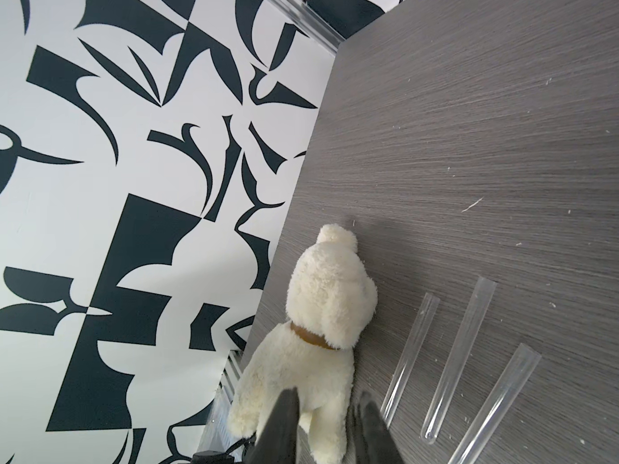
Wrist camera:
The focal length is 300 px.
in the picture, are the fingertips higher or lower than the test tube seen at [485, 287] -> The fingertips are lower in the picture.
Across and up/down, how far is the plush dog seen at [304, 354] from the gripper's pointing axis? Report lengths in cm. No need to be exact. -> The in-plane displacement from the gripper axis to the plush dog seen at [304, 354] amounts to 4 centimeters to the left and 17 centimeters down.
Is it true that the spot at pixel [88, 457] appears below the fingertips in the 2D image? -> Yes.
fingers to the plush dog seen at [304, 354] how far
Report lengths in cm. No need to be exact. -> The gap from the gripper tips to the plush dog seen at [304, 354] is around 25 centimeters.
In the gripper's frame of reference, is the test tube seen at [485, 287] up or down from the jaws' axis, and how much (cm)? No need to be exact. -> For the arm to point straight at the test tube seen at [485, 287], its up/down shift in the end effector's frame is 8 centimeters down.
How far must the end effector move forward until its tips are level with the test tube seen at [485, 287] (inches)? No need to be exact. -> The fingertips would draw level with the test tube seen at [485, 287] after a forward move of 7 inches.
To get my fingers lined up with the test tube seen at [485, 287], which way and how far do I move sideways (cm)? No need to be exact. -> The TCP must translate sideways to align with the test tube seen at [485, 287], by 14 centimeters to the right.
